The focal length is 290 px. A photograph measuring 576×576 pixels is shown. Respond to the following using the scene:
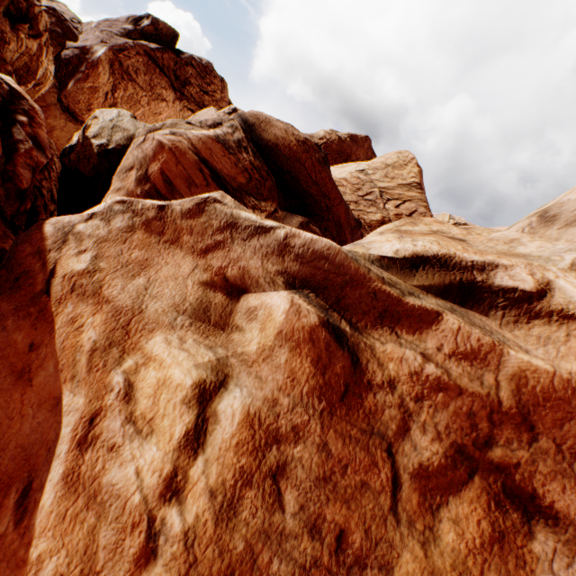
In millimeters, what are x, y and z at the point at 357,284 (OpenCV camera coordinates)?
(983, -44, 4059)

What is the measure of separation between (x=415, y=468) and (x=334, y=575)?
1387mm

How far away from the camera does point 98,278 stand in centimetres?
465

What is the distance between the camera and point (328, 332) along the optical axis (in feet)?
12.4

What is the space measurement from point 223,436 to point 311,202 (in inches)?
378

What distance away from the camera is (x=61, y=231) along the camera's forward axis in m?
5.09

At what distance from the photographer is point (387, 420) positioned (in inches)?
136

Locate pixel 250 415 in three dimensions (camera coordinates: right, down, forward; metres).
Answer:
(-0.46, 1.57, 3.56)

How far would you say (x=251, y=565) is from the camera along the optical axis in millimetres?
3010

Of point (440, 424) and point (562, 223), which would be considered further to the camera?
point (562, 223)

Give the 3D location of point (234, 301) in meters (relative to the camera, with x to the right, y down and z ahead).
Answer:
(-0.88, 0.23, 4.76)

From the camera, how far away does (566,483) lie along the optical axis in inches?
116

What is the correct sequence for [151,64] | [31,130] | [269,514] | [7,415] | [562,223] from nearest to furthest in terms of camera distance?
[269,514] → [7,415] → [562,223] → [31,130] → [151,64]

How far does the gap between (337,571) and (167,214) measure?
568 cm

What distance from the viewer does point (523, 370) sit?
3.18 metres

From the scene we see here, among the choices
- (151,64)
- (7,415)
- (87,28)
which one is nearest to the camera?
(7,415)

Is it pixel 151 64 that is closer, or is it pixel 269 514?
pixel 269 514

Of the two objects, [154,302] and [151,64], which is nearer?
[154,302]

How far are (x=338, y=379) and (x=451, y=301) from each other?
6.40 ft

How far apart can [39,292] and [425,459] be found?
5989mm

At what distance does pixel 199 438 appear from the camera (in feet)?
11.5

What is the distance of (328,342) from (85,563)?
11.9 feet

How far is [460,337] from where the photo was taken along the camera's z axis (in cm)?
347
